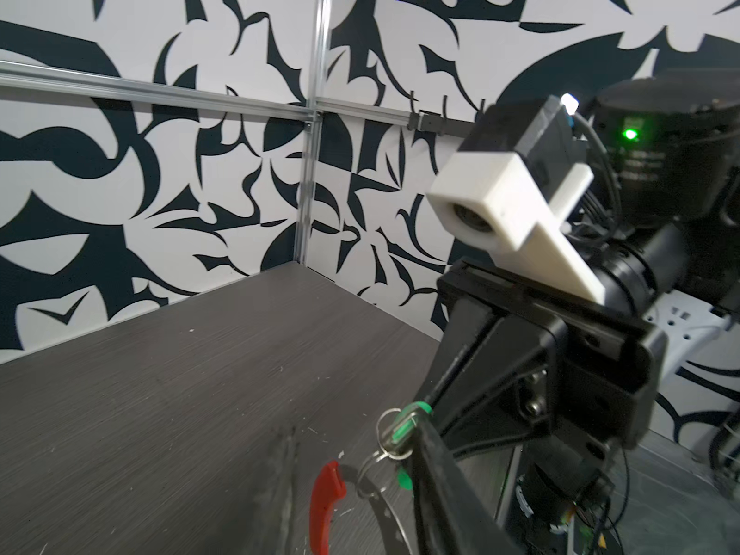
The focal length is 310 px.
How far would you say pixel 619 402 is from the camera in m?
0.136

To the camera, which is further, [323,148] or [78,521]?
[323,148]

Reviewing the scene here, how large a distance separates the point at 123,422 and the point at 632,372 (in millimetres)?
580

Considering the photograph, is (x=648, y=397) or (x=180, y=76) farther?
(x=180, y=76)

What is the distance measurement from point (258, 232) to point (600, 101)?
82.8 cm

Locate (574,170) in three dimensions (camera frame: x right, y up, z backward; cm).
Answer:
(7.8, 3.9, -12.2)

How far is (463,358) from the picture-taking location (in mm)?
152

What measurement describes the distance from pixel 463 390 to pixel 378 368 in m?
0.517

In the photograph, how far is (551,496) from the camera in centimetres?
42.4

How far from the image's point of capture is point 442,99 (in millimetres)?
681

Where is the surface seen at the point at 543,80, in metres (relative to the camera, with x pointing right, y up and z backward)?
(0.319, 0.343, -0.583)

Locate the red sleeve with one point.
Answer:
(326, 500)

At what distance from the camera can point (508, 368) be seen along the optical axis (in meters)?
0.138

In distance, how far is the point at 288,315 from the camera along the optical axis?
73.8cm

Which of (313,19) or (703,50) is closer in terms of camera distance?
(703,50)

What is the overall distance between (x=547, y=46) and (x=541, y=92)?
71 mm

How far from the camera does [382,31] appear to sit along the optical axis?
0.712 meters

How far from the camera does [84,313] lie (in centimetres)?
57.4
